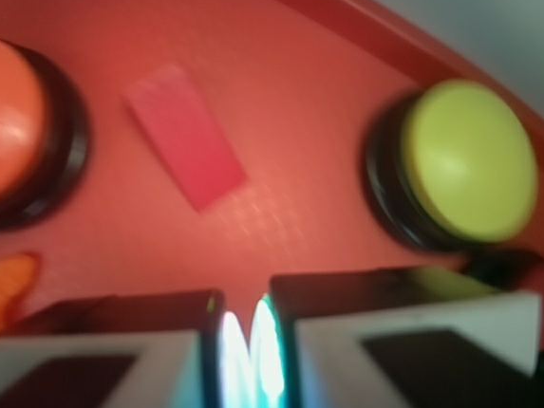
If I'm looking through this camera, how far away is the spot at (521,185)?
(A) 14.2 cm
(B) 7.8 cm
A
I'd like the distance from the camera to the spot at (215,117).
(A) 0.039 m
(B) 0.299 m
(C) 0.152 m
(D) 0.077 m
C
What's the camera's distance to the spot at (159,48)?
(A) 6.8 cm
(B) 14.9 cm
B
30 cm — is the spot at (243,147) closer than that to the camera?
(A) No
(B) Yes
B
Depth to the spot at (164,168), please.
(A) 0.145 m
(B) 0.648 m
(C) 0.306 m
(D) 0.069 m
A
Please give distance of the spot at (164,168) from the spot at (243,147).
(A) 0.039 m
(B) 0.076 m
A
